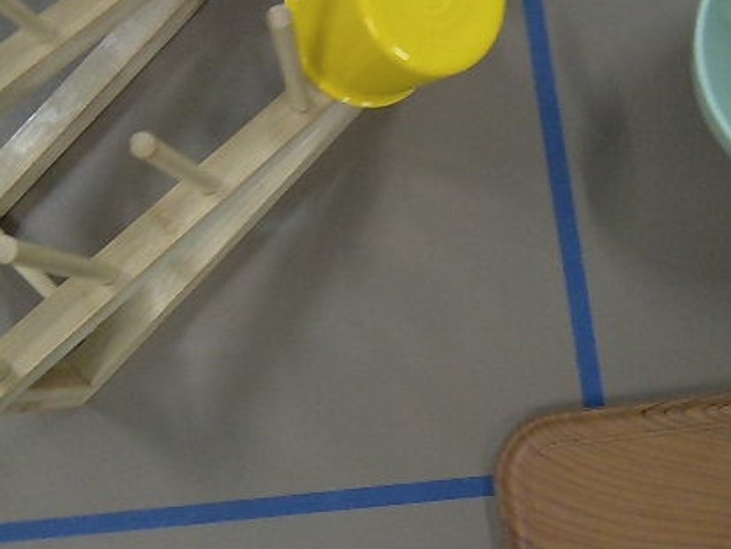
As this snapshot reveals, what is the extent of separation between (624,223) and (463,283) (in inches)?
3.33

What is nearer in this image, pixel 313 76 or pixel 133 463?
pixel 313 76

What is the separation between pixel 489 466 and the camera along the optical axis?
1.319 ft

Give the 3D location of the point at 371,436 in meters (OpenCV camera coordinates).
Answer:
(0.003, 0.082, 0.410)

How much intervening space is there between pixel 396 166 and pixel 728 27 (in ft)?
0.56

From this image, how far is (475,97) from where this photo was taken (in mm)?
423

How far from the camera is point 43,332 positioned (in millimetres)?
336

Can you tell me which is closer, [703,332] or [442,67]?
[442,67]

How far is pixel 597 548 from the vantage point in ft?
1.25

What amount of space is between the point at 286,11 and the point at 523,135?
0.539 feet

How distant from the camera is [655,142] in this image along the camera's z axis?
41.1 centimetres

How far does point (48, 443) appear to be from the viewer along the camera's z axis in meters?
0.43

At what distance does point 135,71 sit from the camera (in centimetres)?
43.8

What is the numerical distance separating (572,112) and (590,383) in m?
0.14

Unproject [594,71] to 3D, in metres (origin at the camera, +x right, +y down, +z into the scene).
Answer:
(0.116, -0.103, 0.417)

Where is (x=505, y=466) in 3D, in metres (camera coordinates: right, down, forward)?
(0.067, 0.093, 0.393)

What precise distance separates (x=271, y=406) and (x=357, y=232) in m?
0.10

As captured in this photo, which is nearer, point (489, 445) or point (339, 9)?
point (339, 9)

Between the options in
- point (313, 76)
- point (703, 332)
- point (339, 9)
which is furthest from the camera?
point (703, 332)

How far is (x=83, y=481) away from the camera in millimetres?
423

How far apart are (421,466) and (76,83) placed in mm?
264

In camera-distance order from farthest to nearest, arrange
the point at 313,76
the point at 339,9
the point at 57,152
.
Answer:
the point at 57,152
the point at 313,76
the point at 339,9

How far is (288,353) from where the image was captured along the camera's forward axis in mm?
419
